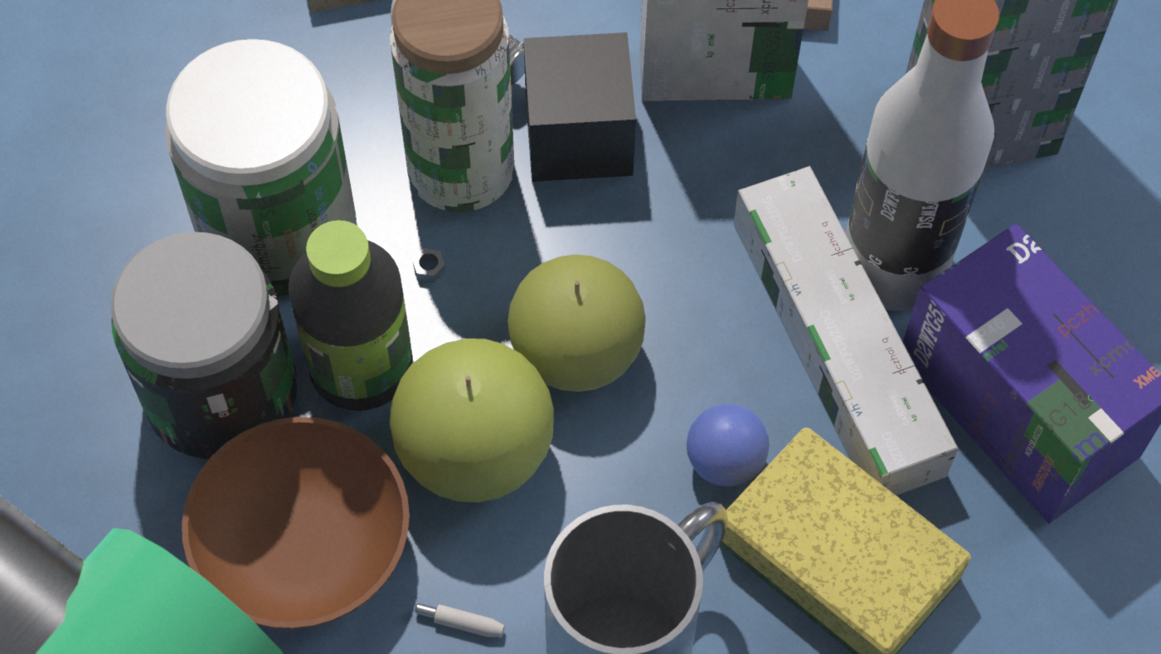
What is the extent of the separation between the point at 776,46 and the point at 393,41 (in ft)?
0.74

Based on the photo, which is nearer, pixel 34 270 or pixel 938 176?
pixel 938 176

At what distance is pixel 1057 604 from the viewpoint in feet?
3.40

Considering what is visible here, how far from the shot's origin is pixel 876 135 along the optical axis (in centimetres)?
100.1

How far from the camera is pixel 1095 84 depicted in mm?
1184

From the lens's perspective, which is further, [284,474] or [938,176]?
[284,474]

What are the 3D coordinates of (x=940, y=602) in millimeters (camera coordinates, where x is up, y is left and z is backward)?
(-139, -183, -1030)

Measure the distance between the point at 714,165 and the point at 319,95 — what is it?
0.25m

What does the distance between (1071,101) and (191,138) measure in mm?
475

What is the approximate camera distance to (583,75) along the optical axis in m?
1.11

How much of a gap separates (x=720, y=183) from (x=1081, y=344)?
236 mm

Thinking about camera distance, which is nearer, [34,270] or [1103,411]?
[1103,411]

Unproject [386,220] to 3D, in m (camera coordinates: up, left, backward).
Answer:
(0.060, 0.109, -1.139)

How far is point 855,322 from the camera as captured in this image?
3.504 feet

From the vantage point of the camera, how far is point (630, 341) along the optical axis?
105.1cm

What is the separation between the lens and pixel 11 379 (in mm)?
1091

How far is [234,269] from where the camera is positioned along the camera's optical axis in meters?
1.00
